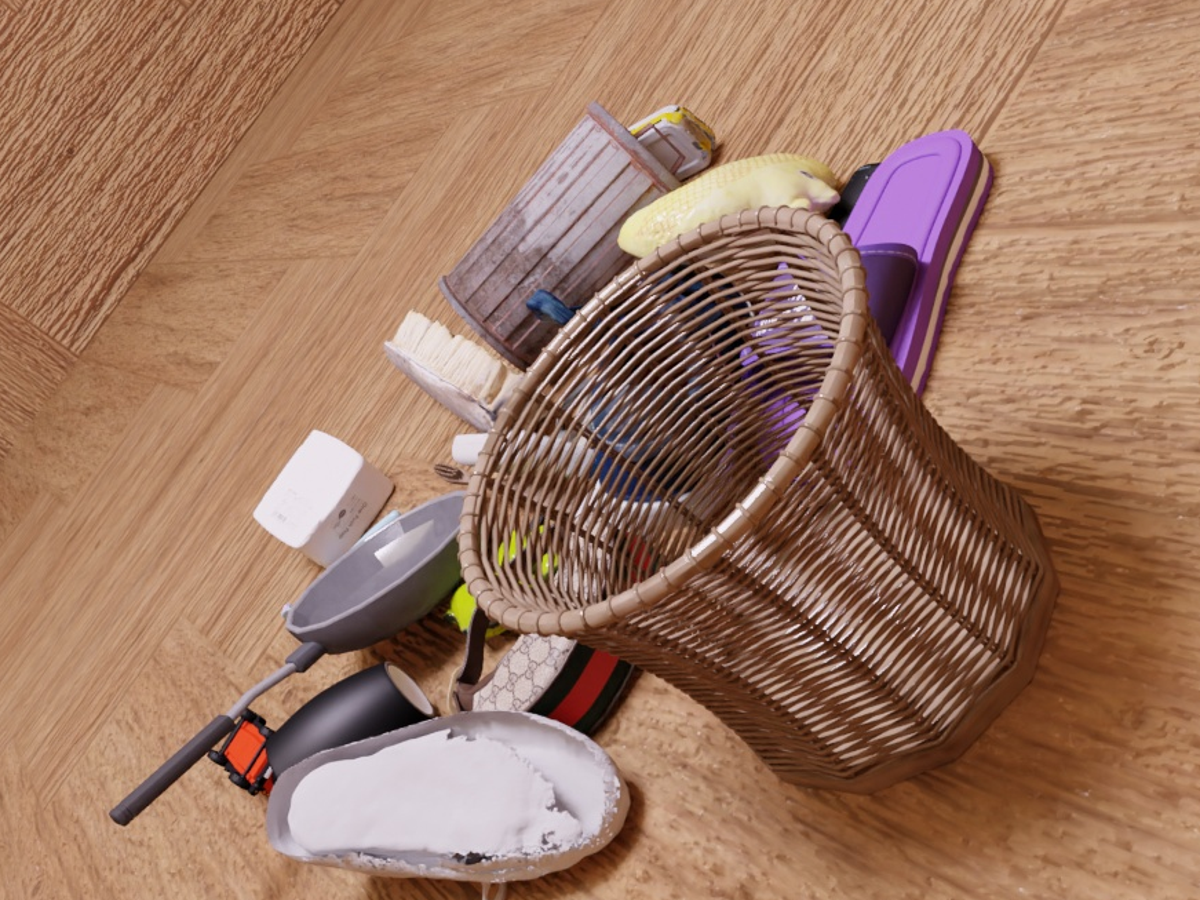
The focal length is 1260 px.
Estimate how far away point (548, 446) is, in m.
0.933
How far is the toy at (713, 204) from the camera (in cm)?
90.2
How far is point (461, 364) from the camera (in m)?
1.080
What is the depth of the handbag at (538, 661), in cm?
80.8
